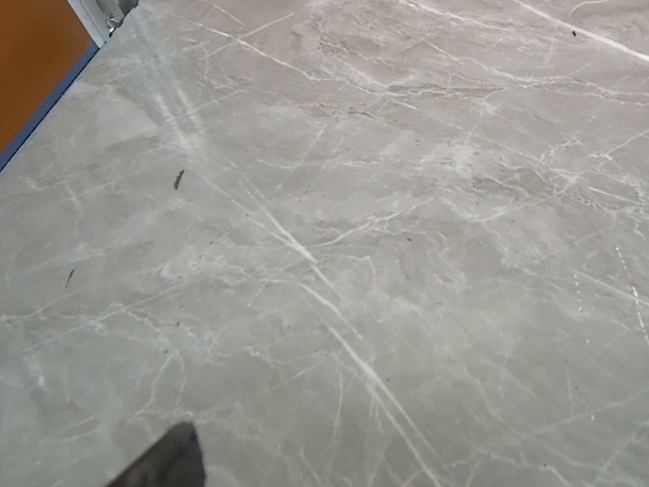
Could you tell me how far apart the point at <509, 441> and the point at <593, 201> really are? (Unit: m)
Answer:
0.098
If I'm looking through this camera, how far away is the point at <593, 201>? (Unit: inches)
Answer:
8.1
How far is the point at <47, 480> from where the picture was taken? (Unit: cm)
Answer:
21.6
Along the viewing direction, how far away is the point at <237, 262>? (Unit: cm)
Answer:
24.8
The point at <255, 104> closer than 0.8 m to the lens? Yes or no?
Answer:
yes
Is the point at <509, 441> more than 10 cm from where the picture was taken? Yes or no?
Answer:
yes
